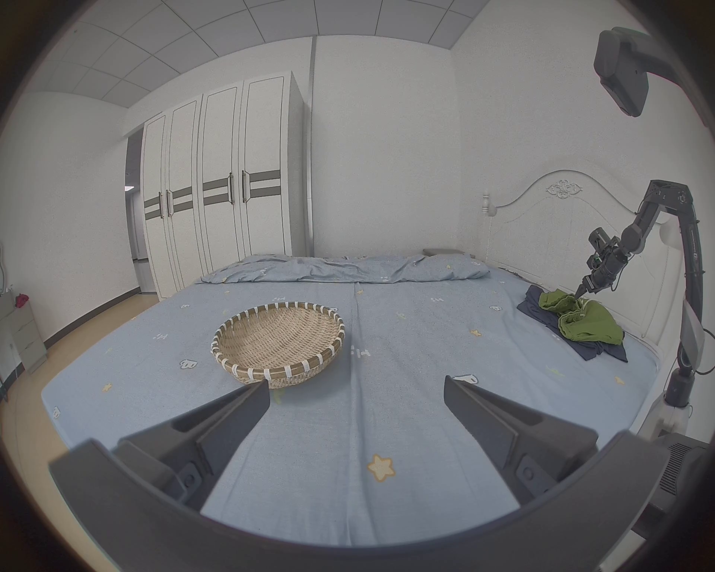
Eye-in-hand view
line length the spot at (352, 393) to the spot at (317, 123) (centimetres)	216
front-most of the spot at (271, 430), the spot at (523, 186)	spot at (271, 430)
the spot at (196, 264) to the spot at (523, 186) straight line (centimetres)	252
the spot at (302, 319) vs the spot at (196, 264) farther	spot at (196, 264)
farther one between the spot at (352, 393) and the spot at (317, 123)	spot at (317, 123)
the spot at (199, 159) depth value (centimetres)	109
